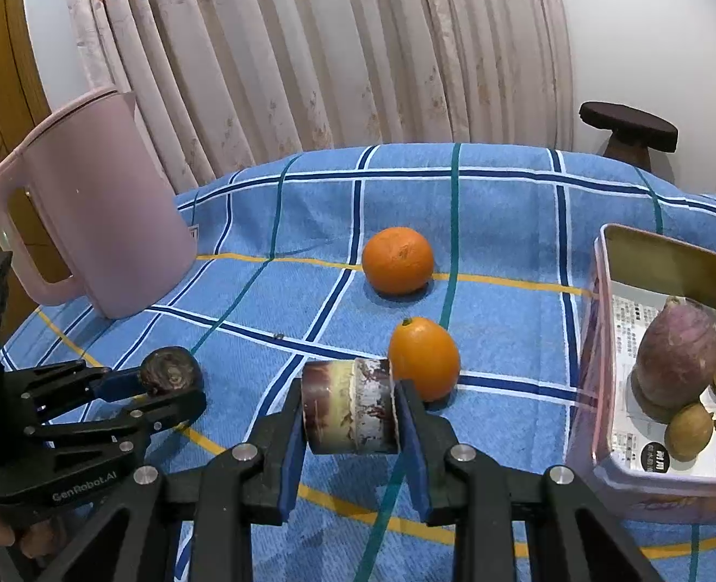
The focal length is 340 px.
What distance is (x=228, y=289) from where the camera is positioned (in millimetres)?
263

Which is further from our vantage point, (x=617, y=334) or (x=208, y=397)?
(x=208, y=397)

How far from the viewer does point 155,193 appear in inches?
10.70

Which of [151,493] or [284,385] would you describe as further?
[284,385]

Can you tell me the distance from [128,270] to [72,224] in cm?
7.4

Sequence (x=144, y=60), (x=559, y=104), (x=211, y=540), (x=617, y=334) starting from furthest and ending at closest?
1. (x=559, y=104)
2. (x=144, y=60)
3. (x=617, y=334)
4. (x=211, y=540)

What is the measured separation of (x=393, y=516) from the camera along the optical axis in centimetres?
11.4

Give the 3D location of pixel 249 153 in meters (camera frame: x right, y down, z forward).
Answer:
(-0.301, -0.386, 0.844)

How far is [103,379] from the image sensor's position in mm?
154

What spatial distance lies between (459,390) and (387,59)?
3.821ft

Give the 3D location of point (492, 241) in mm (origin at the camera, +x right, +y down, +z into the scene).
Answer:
(92, -34, 213)

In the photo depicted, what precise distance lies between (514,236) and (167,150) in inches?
32.76

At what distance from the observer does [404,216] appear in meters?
0.241

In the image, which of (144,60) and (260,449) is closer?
(260,449)

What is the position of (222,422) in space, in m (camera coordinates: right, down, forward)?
(-0.075, 0.073, 0.165)

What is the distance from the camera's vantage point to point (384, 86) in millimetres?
1004

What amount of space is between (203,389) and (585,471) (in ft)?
0.657

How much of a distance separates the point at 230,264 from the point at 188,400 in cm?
15.7

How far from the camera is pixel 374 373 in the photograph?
0.101 m

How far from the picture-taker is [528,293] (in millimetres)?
193

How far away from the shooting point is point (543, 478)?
0.065 meters

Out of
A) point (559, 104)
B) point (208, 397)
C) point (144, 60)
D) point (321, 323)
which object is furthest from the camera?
point (559, 104)

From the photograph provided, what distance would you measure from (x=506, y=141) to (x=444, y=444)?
5.817 ft
